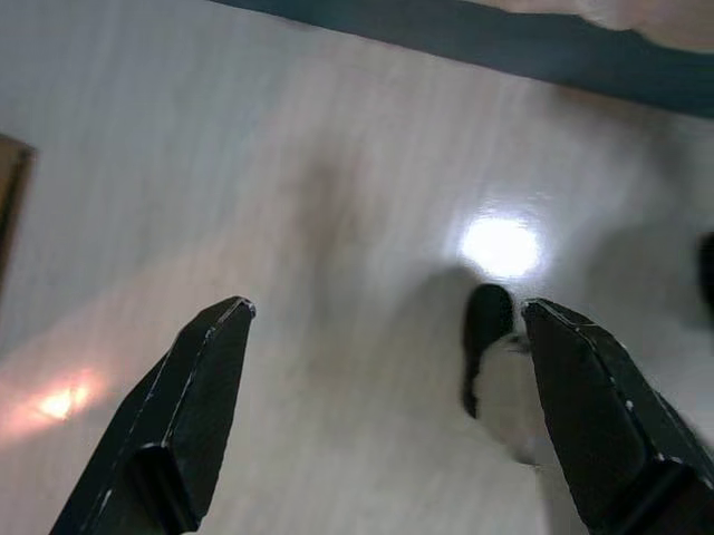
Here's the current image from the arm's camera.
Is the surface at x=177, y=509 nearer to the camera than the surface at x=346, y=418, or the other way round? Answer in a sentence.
Pretty sure it's the surface at x=177, y=509.
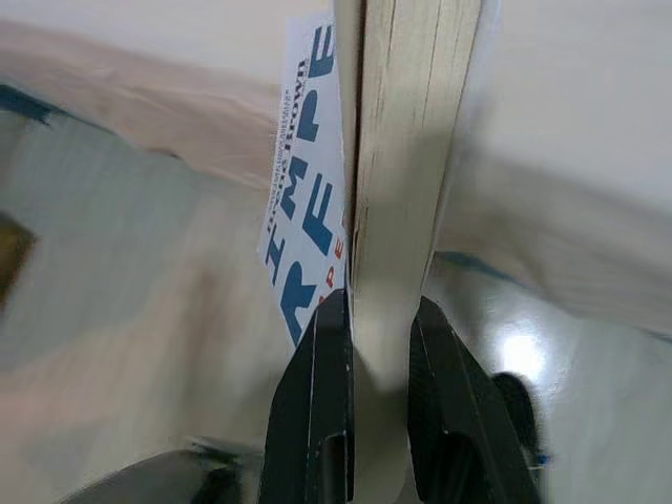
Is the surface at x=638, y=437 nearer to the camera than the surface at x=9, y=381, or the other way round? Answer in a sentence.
Pretty sure it's the surface at x=638, y=437.
